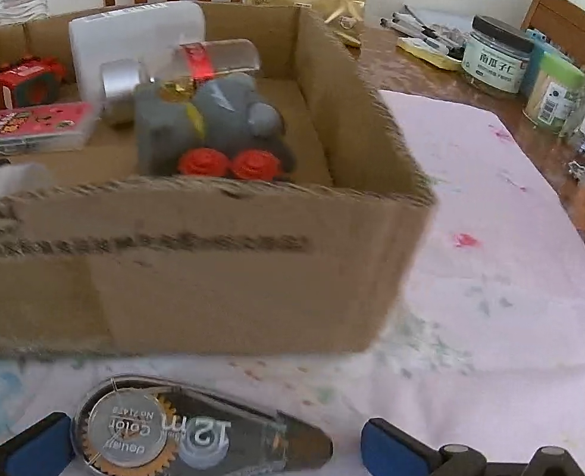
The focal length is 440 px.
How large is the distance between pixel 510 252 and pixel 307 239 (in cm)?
17.0

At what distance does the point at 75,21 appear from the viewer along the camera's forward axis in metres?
0.233

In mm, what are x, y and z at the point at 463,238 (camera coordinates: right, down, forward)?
(96, -3, 237)

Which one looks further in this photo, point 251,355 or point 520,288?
point 520,288

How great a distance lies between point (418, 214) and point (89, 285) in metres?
0.096

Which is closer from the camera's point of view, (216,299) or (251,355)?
(216,299)

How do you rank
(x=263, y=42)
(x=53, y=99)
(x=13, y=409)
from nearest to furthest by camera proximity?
(x=13, y=409), (x=53, y=99), (x=263, y=42)

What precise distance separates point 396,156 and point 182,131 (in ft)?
0.298

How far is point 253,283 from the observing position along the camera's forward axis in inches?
5.07

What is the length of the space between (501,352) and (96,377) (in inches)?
6.87

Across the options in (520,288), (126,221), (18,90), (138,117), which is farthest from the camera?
(18,90)

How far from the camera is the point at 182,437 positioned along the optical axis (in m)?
0.115

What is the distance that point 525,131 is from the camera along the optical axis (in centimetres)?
38.3

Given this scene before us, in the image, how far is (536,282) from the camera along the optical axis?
0.730ft

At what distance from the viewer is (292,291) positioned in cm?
13.3

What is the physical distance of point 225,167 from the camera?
0.175 m

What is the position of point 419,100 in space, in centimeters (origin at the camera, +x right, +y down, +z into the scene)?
(11.3, -12.2, 36.6)

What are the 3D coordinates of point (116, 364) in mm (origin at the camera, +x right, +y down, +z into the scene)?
(-65, 46, 151)

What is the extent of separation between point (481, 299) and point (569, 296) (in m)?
0.070

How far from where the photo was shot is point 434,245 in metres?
0.228

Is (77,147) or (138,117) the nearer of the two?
(138,117)

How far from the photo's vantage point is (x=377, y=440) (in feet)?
0.389

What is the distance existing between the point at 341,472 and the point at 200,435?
0.052 metres
